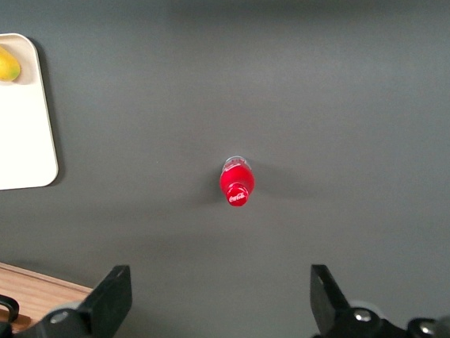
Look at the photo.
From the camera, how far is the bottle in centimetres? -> Depth: 40.0 cm.
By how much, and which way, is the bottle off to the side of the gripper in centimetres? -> About 0.9 cm right, I think.
